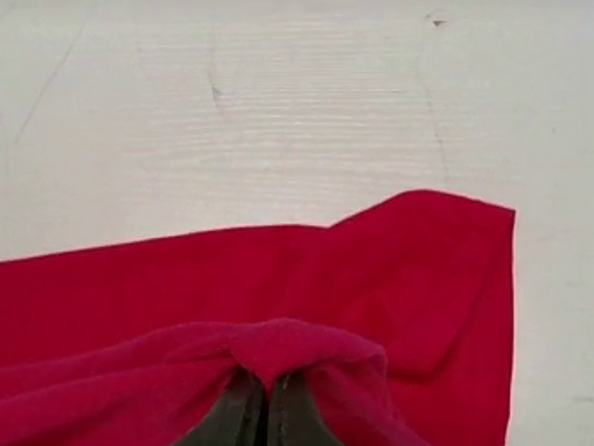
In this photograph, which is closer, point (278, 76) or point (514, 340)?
point (514, 340)

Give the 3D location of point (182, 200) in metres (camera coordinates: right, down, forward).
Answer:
(-0.064, -0.012, 0.386)

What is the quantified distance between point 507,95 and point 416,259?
0.108 meters

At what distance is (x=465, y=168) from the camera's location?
1.249ft

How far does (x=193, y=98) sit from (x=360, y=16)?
4.24 inches

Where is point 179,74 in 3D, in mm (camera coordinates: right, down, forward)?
(-68, -84, 407)

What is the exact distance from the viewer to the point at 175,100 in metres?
0.402

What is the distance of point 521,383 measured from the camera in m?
0.347

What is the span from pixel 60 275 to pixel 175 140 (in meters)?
0.099

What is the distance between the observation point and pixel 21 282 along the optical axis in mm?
375

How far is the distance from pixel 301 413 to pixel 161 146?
30.6 centimetres

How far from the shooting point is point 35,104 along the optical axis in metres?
0.408

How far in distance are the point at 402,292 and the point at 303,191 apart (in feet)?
0.257

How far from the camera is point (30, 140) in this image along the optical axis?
15.81 inches

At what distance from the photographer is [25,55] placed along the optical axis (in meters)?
0.417

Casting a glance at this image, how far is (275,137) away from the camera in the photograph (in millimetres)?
393

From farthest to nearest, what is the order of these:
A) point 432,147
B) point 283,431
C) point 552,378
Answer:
point 432,147 → point 552,378 → point 283,431

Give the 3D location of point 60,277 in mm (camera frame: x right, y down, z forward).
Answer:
(-130, 30, 375)

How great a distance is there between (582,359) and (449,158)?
128 millimetres

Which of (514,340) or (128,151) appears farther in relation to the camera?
(128,151)

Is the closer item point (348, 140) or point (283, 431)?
point (283, 431)

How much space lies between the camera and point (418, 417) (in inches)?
13.50

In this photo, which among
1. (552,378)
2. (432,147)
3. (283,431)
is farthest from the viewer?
(432,147)
